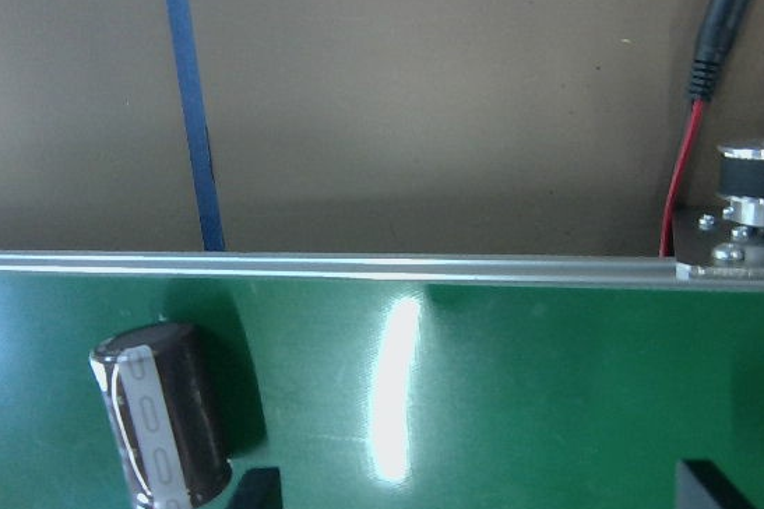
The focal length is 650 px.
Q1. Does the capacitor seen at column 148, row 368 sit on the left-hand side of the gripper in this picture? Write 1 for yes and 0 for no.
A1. 1

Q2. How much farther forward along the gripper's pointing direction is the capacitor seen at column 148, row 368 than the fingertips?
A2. 1.1 inches

